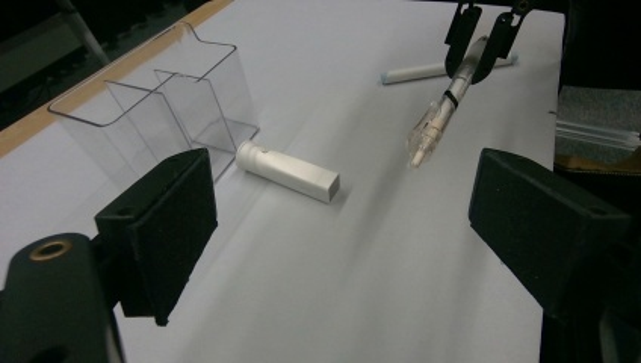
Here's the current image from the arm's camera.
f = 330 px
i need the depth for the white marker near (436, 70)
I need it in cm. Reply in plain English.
It's 34.9 centimeters away.
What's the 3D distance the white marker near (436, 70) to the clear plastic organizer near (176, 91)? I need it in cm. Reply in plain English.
Straight line: 26.1 centimeters.
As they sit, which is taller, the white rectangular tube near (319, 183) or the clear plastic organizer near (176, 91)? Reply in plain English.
The clear plastic organizer is taller.
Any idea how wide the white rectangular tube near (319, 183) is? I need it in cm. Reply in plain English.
roughly 2.3 centimeters
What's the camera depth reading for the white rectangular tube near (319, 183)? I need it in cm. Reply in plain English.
Around 24.8 centimeters.
